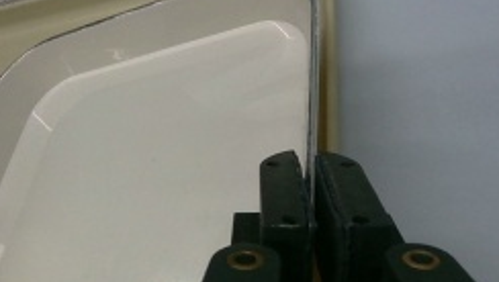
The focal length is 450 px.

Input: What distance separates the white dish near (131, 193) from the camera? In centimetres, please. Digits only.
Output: 16.9
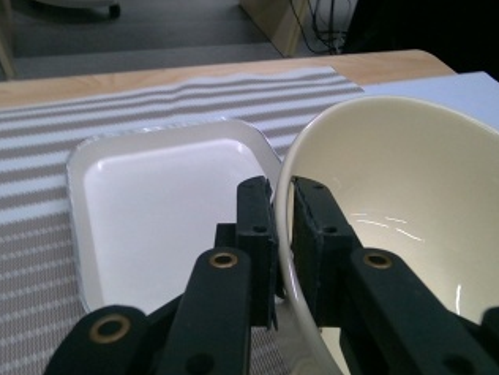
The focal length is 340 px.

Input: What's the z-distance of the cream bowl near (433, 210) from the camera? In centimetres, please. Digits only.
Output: 14.5
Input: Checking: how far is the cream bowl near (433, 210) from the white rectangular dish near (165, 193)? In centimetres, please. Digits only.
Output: 17.6
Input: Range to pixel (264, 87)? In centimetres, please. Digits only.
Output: 36.6
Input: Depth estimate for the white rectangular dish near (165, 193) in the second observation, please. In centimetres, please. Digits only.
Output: 25.2
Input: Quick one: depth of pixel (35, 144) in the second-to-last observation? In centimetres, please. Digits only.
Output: 20.4
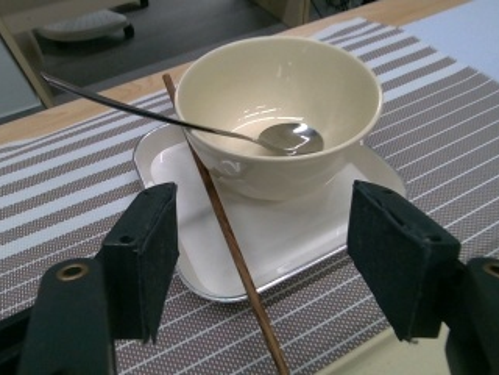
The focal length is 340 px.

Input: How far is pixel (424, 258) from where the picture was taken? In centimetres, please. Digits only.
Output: 7.1
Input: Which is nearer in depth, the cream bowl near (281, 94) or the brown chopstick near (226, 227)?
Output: brown chopstick
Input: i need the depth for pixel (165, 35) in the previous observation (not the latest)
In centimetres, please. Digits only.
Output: 156.9
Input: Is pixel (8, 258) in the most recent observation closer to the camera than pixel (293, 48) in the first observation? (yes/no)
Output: no
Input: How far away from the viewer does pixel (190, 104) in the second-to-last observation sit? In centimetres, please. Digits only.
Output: 32.2
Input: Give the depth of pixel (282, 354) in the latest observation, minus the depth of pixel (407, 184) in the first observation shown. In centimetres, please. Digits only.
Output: 4.2
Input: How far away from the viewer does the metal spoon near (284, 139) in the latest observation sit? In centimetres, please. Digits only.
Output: 24.6
